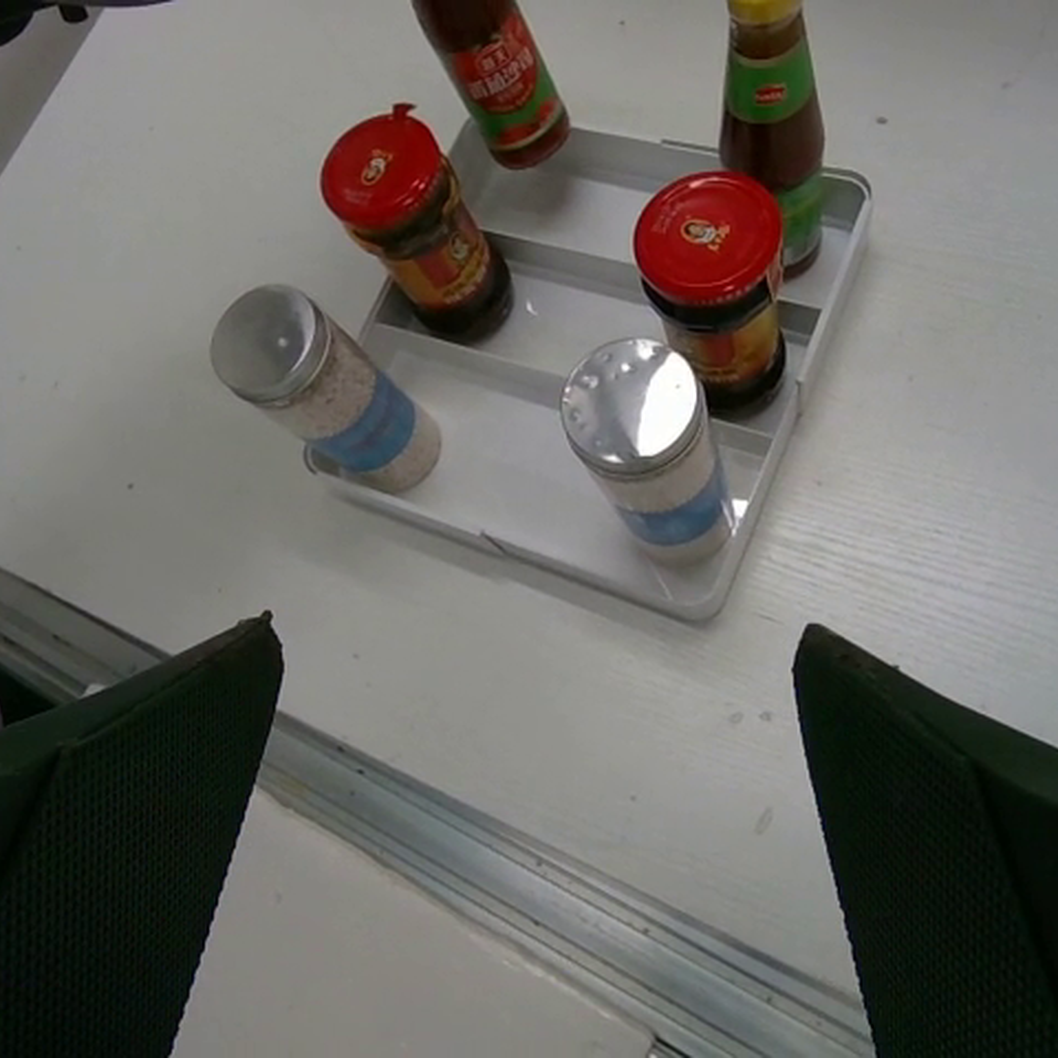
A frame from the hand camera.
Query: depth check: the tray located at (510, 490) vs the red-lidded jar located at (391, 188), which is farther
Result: The tray is more distant.
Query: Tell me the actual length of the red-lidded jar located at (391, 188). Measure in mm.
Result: Somewhere around 141 millimeters.
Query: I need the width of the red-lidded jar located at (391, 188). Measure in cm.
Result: 5.5 centimeters wide.
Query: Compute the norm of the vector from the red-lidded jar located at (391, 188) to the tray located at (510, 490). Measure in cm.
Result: 17.9 centimeters or so.
